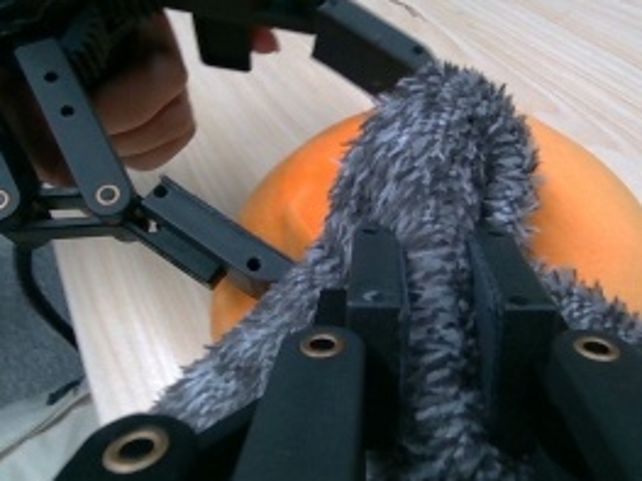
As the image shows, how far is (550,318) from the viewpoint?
0.223 ft

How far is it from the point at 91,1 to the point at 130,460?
131mm

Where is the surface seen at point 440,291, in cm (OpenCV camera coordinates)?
(1.9, 0.8, 8.4)

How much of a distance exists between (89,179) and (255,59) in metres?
0.26

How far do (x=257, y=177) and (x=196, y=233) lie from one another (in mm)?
161

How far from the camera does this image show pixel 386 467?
2.95 inches

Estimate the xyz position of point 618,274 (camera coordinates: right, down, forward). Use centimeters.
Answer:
(6.8, 0.8, 11.5)

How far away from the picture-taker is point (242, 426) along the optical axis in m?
0.07

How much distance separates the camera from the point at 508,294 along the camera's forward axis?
7.1 cm

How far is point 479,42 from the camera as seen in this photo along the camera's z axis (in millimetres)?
317

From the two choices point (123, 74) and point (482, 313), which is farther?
point (123, 74)

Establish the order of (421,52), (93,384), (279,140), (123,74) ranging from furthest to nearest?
1. (279,140)
2. (93,384)
3. (123,74)
4. (421,52)

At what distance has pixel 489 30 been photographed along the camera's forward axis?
324mm

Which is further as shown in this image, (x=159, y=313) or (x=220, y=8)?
(x=159, y=313)

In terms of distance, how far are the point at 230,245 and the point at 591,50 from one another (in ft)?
0.87

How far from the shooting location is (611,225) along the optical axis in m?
0.12

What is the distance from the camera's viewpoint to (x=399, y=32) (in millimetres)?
143

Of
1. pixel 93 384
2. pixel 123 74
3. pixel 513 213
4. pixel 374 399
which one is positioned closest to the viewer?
pixel 374 399

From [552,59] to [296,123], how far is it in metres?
0.15

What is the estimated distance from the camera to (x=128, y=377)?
0.731ft

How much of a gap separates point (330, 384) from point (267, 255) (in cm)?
6.0

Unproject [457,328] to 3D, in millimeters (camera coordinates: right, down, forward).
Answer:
(21, 14, 81)

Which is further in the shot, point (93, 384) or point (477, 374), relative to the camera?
point (93, 384)
